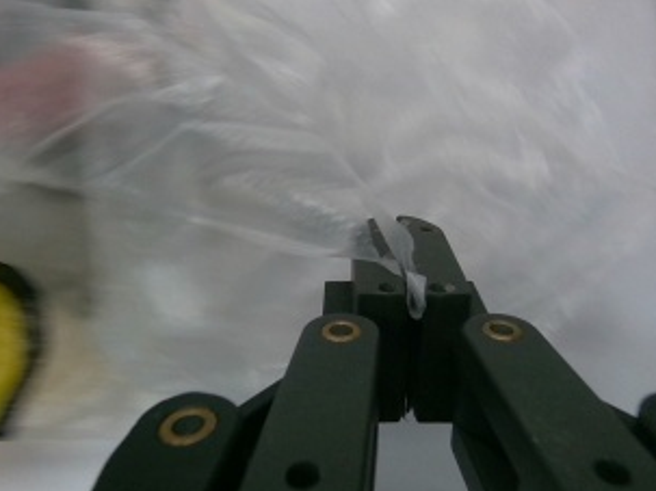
spatial distance the point at (611, 438) to the point at (444, 373) (centimeters): 3
spatial distance the point at (174, 453) to the point at (434, 303) (centimeters): 4
distance from camera to the point at (444, 373) (centimeters): 8
the point at (434, 303) vs the point at (174, 453) closest: point at (174, 453)
the point at (611, 438) distance from lens (centimeters): 5
depth to the point at (167, 461) (centimeters): 5
